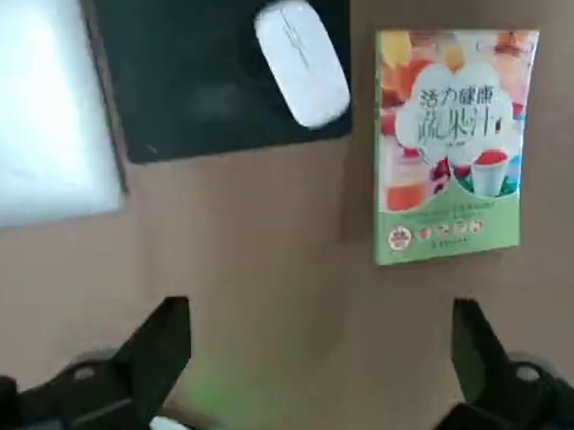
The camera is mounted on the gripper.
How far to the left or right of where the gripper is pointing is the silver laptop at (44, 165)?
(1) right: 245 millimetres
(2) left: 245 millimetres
2
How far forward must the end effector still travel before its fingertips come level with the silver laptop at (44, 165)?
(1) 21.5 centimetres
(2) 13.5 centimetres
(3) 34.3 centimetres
1
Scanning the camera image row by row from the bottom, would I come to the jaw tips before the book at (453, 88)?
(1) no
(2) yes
2
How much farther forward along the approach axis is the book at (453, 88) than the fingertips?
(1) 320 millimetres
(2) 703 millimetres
1
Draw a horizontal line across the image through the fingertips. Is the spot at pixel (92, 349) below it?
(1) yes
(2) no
1
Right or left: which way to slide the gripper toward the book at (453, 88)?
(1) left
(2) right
2
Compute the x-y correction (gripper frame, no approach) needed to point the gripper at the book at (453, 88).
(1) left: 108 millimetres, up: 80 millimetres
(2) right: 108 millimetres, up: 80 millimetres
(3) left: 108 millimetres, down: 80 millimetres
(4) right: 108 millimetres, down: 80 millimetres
2
